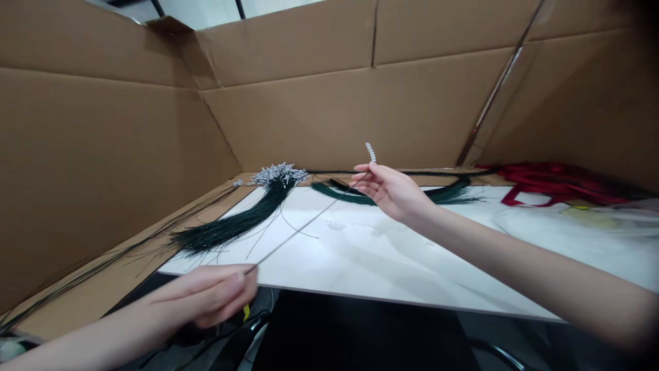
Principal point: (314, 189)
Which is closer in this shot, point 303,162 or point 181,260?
point 181,260

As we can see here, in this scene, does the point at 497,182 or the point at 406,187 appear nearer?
the point at 406,187

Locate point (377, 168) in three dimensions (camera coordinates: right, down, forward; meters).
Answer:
(0.093, -0.041, 0.240)

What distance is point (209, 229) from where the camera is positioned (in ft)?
1.23

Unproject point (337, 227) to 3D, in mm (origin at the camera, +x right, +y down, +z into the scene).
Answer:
(53, 123, 389)

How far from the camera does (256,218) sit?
422 mm

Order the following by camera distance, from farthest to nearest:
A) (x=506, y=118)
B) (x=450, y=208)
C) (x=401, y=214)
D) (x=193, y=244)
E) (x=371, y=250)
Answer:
(x=506, y=118), (x=450, y=208), (x=193, y=244), (x=371, y=250), (x=401, y=214)

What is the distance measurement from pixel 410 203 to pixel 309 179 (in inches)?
19.48

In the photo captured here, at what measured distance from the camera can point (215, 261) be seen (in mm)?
327

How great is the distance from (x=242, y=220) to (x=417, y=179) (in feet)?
1.92

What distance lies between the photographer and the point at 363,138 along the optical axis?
711mm

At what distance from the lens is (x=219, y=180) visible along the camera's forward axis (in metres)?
0.70

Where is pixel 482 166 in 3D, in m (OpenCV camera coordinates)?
(0.616, -0.111, 0.596)

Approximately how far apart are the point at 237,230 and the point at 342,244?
24.6 cm

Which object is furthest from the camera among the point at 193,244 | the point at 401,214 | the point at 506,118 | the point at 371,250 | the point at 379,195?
the point at 506,118

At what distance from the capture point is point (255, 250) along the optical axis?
13.53 inches

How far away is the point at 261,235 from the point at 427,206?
346mm

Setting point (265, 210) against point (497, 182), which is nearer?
point (265, 210)

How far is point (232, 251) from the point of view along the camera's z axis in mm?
347

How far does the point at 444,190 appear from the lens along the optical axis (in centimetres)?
47.0

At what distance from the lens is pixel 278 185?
58.5cm

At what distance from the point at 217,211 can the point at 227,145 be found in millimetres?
425

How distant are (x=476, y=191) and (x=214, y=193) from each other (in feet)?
2.80
